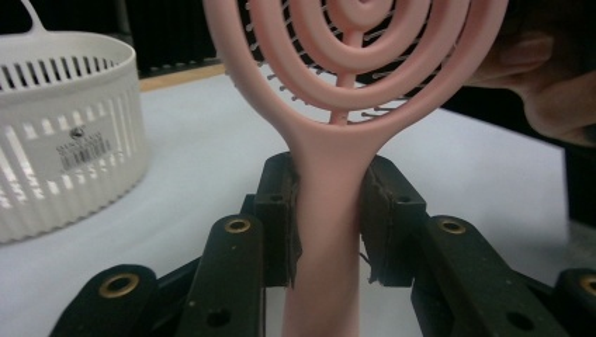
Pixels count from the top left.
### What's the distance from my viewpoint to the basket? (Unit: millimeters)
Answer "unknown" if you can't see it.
178

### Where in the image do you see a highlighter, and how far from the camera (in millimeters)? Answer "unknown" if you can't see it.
unknown

